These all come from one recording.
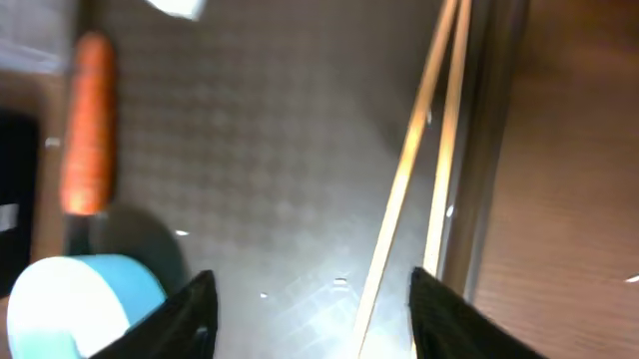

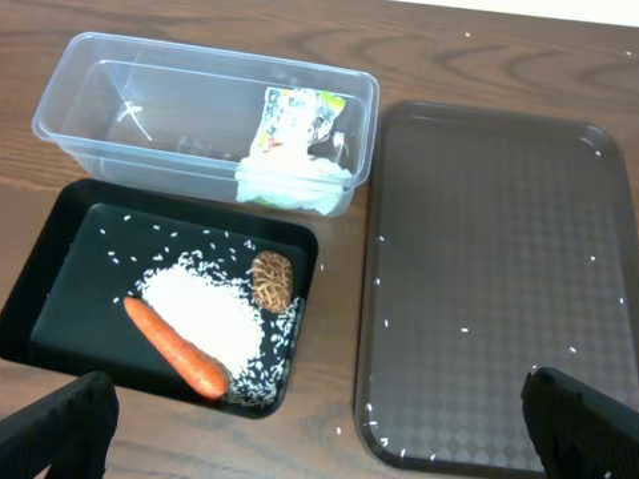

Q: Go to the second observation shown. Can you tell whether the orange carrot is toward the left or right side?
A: left
